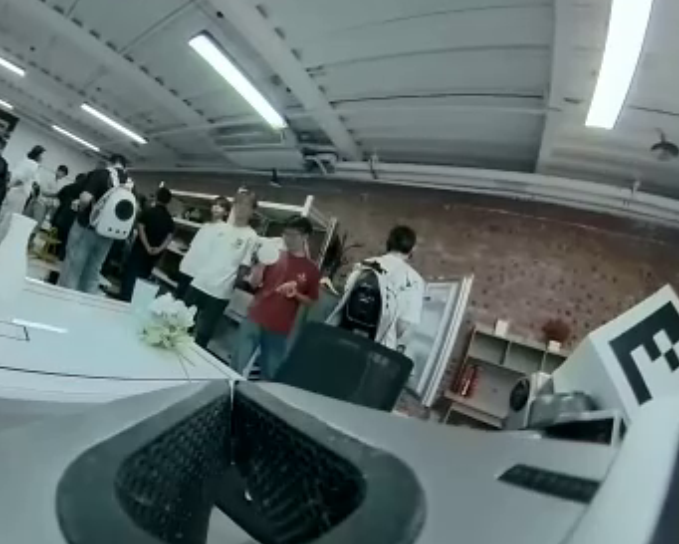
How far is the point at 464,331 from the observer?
272.7cm

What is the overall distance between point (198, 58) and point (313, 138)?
159.5 centimetres

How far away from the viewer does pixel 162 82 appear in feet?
8.903

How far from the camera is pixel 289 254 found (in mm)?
2204

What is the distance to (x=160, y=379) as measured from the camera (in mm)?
521

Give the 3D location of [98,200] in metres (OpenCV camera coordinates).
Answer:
(-1.755, -0.512, 1.689)

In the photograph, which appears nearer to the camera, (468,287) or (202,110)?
(468,287)

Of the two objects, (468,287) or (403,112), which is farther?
(403,112)

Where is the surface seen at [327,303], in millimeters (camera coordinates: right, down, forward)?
(-99, 283, 2730)

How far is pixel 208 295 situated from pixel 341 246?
1.380 metres

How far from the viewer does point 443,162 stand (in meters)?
3.233

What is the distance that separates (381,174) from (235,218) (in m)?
1.533

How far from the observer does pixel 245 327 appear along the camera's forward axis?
7.000 feet

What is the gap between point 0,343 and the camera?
11.14 inches

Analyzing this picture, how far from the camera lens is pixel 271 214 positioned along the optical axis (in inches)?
133.10

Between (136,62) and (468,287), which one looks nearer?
(468,287)

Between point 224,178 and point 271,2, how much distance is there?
313.6 cm

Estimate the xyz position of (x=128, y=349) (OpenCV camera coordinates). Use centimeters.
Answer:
(-46.4, 19.8, 56.8)

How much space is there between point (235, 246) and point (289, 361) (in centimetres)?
143.3

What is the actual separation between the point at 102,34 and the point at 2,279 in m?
3.384

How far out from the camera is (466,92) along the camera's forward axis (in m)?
2.138
